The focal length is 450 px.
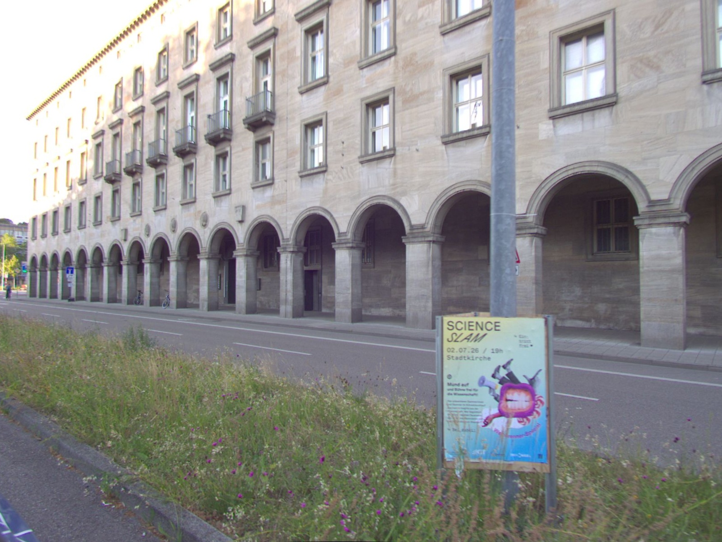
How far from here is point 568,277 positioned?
16512 millimetres

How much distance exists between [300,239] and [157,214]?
45.2 ft

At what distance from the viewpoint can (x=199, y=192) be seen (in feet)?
86.3

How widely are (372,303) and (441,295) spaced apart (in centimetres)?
609

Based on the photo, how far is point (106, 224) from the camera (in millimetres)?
35043

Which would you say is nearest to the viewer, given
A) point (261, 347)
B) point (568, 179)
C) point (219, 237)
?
point (261, 347)

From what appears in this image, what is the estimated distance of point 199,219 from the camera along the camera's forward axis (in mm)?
26178

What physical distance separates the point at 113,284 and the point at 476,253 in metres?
29.5

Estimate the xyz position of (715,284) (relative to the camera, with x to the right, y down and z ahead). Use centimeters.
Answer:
(1059, 38, 1392)

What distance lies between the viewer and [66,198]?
41.4 m

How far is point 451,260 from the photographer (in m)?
19.5

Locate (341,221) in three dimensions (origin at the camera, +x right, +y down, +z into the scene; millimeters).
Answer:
(-833, -2041, 18904)

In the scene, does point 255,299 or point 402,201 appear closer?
point 402,201

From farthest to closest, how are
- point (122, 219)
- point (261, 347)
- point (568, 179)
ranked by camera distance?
point (122, 219), point (568, 179), point (261, 347)

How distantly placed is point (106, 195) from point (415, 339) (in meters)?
31.4

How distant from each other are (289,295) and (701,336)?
15260 millimetres

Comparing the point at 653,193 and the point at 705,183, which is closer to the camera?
the point at 653,193

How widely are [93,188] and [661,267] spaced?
132ft

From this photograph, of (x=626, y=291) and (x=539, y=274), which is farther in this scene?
(x=626, y=291)

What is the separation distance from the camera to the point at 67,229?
4159 centimetres

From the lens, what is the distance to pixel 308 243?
25.5 m

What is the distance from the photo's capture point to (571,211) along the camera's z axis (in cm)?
1648

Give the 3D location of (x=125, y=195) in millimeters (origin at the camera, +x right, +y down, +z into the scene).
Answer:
(-17595, -5483, 32893)
